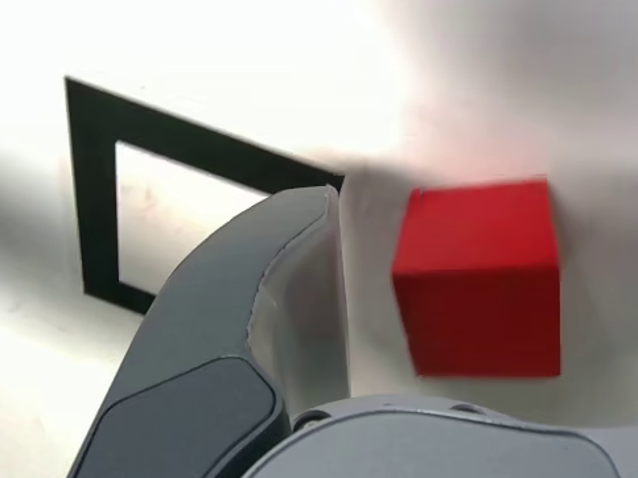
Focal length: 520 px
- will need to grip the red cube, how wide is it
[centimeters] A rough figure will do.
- 4 centimetres or so.
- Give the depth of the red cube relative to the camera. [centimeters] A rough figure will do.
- About 12 centimetres from the camera.
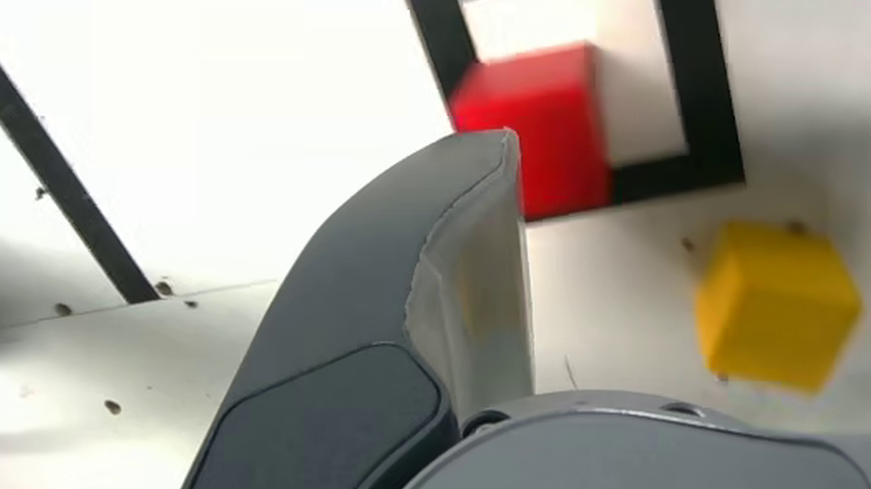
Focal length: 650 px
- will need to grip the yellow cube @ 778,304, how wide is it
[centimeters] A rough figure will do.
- 6 centimetres or so.
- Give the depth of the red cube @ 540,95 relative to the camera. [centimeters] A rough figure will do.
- About 18 centimetres from the camera.
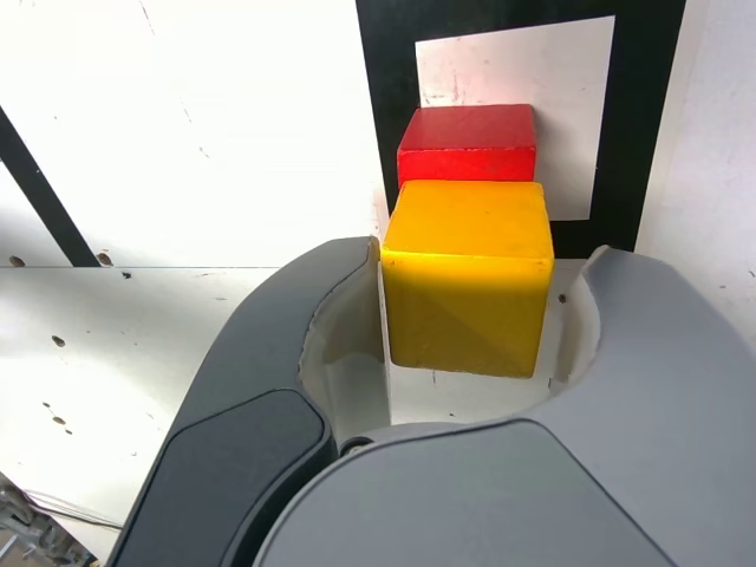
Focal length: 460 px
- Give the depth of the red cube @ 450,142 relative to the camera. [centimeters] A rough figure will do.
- About 14 centimetres from the camera.
